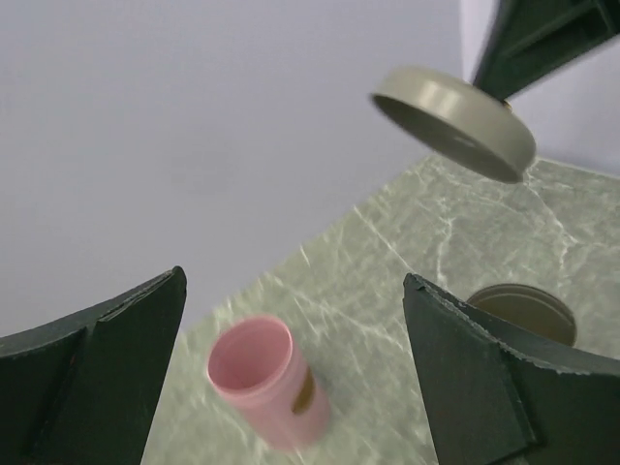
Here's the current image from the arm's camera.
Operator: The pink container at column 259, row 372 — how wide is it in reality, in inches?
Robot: 3.8 inches.
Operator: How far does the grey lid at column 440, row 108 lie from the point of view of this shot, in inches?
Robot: 8.1 inches.
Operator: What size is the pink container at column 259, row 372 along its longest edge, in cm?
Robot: 18.0 centimetres.
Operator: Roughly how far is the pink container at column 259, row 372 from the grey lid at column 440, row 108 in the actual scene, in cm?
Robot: 42.5 centimetres.
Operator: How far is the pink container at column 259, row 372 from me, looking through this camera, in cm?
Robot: 51.4 centimetres.
